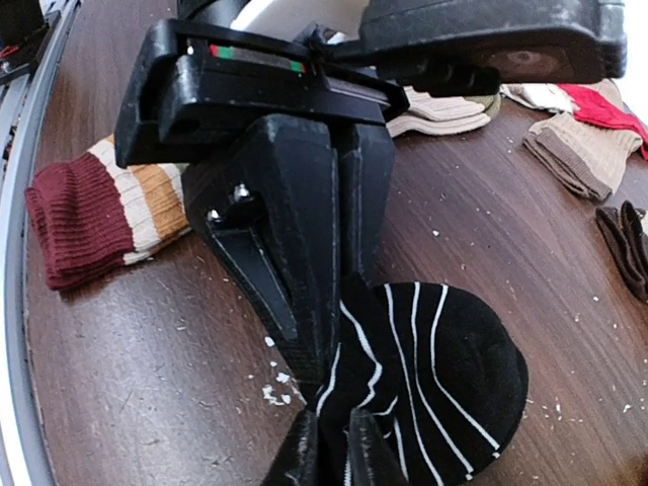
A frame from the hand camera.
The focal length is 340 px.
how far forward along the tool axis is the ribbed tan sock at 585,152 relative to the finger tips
17.1cm

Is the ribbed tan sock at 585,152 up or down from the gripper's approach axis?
Up

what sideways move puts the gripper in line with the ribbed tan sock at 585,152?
Right: 21.1cm

